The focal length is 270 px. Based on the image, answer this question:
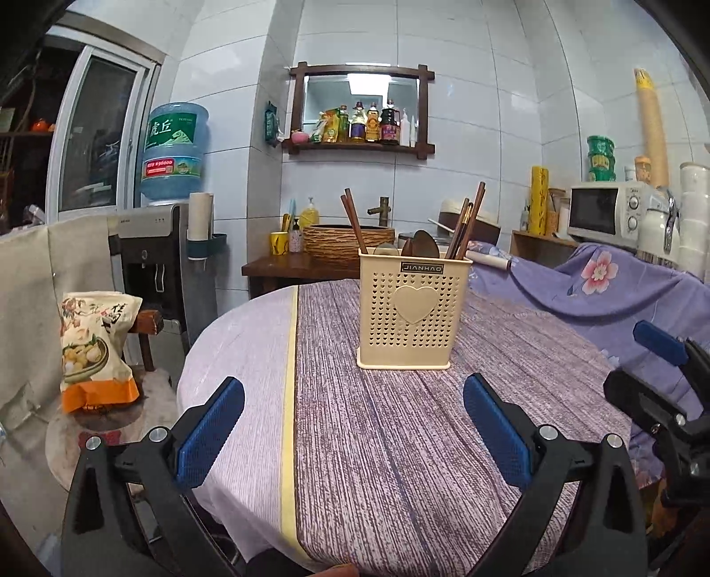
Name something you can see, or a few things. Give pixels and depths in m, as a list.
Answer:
- round table [400, 444]: 0.231 m
- utensil holder [414, 311]: 0.335 m

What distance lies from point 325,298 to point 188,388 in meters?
0.396

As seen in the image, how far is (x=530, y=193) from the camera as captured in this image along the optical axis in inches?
49.27

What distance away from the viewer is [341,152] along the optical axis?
126.6 centimetres

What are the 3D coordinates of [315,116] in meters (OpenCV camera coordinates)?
(-0.213, -0.981, 1.218)

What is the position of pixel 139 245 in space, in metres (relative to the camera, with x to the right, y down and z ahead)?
(-0.786, -0.195, 0.751)

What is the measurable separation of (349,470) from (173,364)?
3.242ft

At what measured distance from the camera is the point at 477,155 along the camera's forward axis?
48.02 inches

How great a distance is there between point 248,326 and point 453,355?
356 millimetres

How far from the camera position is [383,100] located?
1169mm

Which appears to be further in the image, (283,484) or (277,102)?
(277,102)

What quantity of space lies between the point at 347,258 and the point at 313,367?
69.3 cm

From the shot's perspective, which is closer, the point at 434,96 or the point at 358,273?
the point at 358,273

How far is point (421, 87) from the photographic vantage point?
109.3 cm

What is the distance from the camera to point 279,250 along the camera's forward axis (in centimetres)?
124.9

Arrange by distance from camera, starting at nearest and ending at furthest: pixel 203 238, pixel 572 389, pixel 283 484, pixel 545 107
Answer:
pixel 283 484 < pixel 572 389 < pixel 203 238 < pixel 545 107

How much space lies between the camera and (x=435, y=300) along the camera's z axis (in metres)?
0.330

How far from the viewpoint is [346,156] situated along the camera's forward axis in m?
1.271
